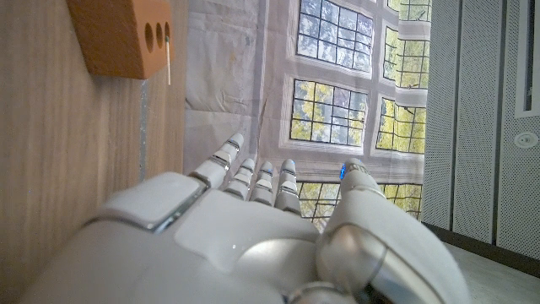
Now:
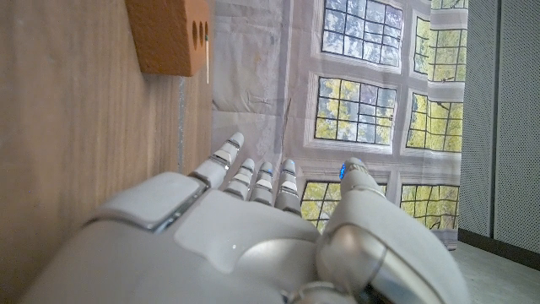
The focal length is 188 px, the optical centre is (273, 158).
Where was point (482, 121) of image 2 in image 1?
[444, 124]
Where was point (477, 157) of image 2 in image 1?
[438, 157]
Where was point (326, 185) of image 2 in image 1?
[301, 185]
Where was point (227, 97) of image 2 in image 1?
[201, 96]
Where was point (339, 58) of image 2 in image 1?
[313, 62]
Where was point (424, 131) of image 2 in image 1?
[392, 133]
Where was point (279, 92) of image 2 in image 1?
[255, 93]
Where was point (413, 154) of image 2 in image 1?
[382, 155]
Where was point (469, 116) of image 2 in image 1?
[432, 121]
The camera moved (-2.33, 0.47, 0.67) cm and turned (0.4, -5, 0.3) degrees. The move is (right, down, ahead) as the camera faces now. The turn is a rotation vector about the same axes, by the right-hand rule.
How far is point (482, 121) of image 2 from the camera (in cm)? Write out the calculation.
Match in image 1: (444, 124)
Lens distortion: small
Without the rotation = (444, 124) rotated by (-0.4, 5, -0.3) degrees = (476, 121)
Shift in x = 476 − 482 = -6 px, too small to triangulate
Depth by eye ≈ 112.9 cm
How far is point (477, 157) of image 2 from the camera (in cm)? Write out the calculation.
Match in image 1: (438, 157)
Lens distortion: small
Without the rotation = (438, 157) rotated by (-0.4, 5, -0.3) degrees = (470, 157)
Shift in x = 470 − 477 = -7 px, too small to triangulate
Depth by eye ≈ 114.7 cm
